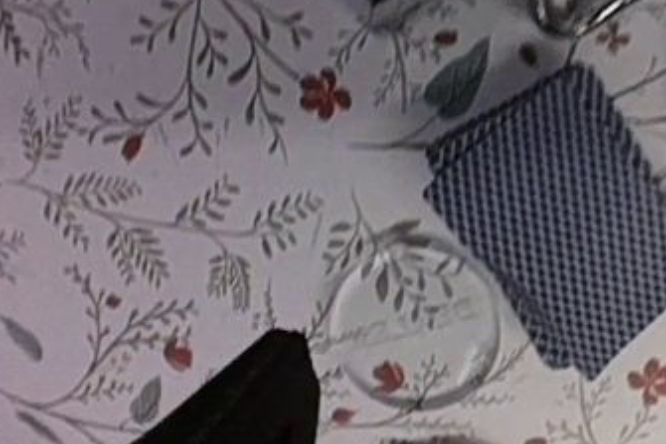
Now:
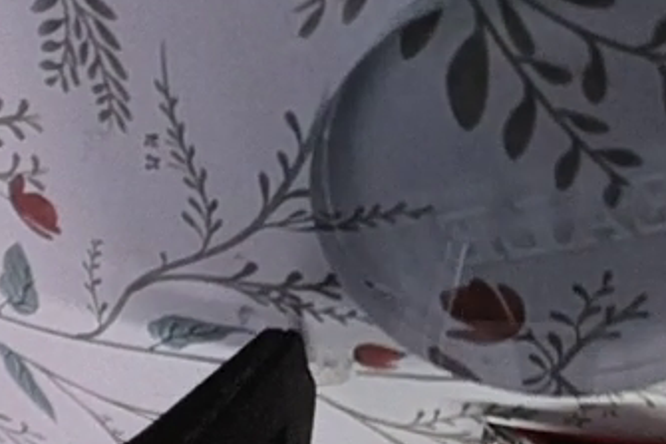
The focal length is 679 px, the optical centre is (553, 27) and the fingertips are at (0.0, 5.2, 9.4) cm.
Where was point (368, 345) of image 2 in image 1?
[340, 409]
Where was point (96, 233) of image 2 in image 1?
[213, 364]
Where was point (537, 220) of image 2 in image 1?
[406, 331]
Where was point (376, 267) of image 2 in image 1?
[348, 361]
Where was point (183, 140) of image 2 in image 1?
[272, 315]
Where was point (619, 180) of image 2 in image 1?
[432, 317]
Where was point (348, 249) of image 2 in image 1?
[339, 353]
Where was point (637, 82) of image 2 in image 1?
[434, 283]
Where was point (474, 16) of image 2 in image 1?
[383, 264]
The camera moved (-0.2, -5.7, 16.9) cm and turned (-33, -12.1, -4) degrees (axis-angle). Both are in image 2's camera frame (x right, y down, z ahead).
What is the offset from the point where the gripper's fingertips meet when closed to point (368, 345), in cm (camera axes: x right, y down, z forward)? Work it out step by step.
Same point in image 1: (340, 409)
Lens distortion: too large to triangulate
Depth ≈ 9.5 cm
Right of the camera ≈ -2.9 cm
Down from the camera ≈ 5.0 cm
From the fingertips = (right, down, depth) - fingertips = (-2.9, 5.0, 9.5) - (0.0, 5.2, 9.4) = (-2.9, -0.2, 0.1) cm
Is that point where the fingertips would close? maybe
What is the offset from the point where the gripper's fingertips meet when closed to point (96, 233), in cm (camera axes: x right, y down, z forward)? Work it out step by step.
Same point in image 1: (213, 364)
Lens distortion: too large to triangulate
Depth ≈ 9.2 cm
Right of the camera ≈ -7.6 cm
Down from the camera ≈ 3.4 cm
From the fingertips = (right, down, depth) - fingertips = (-7.6, 3.4, 9.2) - (0.0, 5.2, 9.4) = (-7.6, -1.8, -0.2) cm
Is that point where the fingertips would close? no
